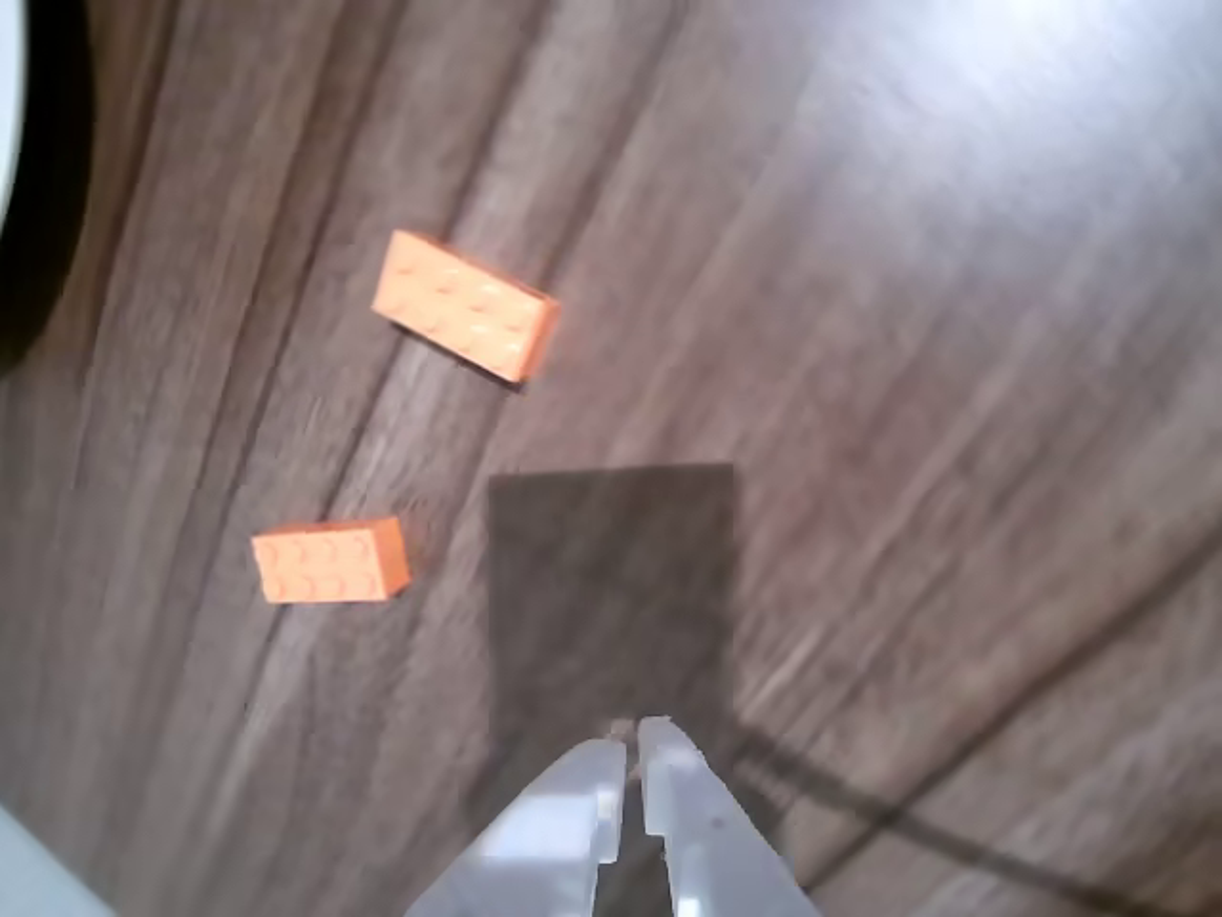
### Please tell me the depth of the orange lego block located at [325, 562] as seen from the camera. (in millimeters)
about 156 mm

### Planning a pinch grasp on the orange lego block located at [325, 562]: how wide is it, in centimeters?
about 1.8 cm

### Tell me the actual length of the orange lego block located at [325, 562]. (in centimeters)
about 3.7 cm

